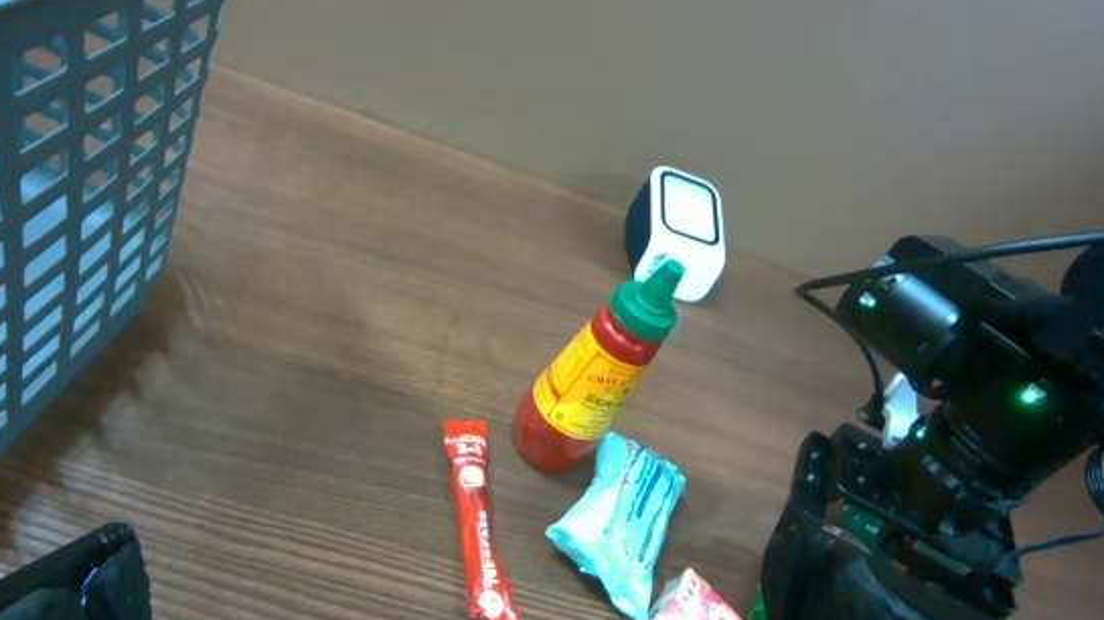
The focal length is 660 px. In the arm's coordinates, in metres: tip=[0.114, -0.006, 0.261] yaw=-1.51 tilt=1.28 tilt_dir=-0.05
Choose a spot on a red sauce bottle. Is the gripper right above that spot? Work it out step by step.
Red sauce bottle: at (578, 394)
Going straight down, the gripper lands: below the image
Offset right in the image ~ 0.154 m
Offset up in the image ~ 0.238 m
Image right, in the arm's axes = (cos(yaw), sin(yaw)) = (cos(-1.51), sin(-1.51)) = (0.061, -0.998)
Image up, in the arm's axes = (-sin(yaw), cos(yaw)) = (0.998, 0.061)
Move = offset right * image right + offset up * image up = 0.154 * (0.061, -0.998) + 0.238 * (0.998, 0.061) = (0.247, -0.139) m
New position = tip + move = (0.114, -0.006) + (0.247, -0.139) = (0.361, -0.145) m
Length of the move = sqrt(0.247**2 + (-0.139)**2) = 0.283 m
Lined up (within 0.02 m)? 0.283 >= 0.02, so no
